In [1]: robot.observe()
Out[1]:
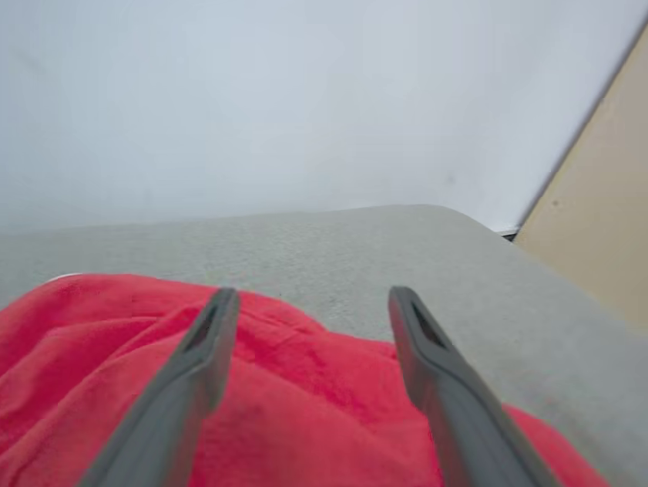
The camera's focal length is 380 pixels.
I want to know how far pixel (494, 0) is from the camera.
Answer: ~74.3cm
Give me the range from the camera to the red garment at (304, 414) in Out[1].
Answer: ~15.8cm
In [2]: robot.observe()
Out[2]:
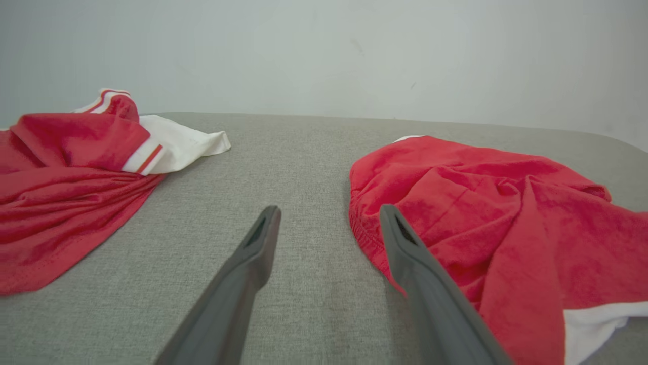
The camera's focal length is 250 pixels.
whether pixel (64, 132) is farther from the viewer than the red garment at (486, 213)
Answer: Yes
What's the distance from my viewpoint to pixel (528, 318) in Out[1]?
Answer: ~40.5cm
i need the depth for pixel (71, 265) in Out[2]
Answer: ~16.9cm
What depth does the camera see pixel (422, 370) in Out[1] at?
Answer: ~8.1cm
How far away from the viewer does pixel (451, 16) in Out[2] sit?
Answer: ~56.7cm
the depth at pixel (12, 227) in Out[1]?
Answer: ~49.1cm
